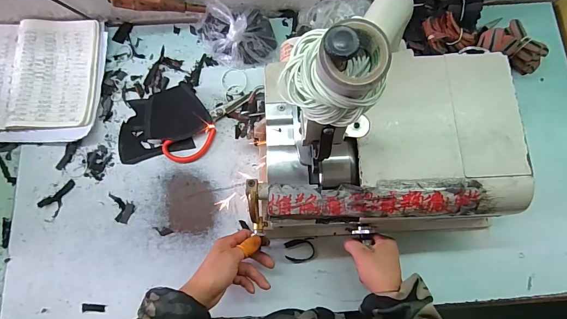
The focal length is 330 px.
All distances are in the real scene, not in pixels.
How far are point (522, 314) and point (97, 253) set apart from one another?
4.814 feet

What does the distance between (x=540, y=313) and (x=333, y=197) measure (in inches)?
52.32

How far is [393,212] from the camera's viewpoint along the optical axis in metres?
0.42

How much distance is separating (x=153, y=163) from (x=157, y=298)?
0.24 metres

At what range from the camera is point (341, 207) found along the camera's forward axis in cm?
41.2

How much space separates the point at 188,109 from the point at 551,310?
1.50m

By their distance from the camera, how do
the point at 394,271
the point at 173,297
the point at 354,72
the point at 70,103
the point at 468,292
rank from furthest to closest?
the point at 70,103 > the point at 468,292 > the point at 394,271 > the point at 173,297 > the point at 354,72

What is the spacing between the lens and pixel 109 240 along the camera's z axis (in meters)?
0.55

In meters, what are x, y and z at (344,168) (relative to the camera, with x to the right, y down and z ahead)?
(0.079, 0.012, 0.415)

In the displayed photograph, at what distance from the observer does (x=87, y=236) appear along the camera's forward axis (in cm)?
55.0

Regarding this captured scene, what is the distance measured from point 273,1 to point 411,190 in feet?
1.40

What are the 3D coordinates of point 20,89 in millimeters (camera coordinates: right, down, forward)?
(-452, -121, 589)

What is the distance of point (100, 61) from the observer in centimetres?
61.1

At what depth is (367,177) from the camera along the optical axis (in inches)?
16.23

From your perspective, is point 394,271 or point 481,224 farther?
point 481,224

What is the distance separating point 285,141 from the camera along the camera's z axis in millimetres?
430

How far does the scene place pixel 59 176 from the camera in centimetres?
57.4

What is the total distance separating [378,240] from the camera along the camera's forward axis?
476mm

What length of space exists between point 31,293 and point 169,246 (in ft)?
0.72

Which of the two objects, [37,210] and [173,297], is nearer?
[173,297]

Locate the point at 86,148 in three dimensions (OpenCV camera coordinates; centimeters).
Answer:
(-34.0, -1.9, 58.4)

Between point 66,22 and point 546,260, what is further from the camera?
point 66,22

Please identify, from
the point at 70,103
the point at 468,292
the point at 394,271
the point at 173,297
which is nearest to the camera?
the point at 173,297
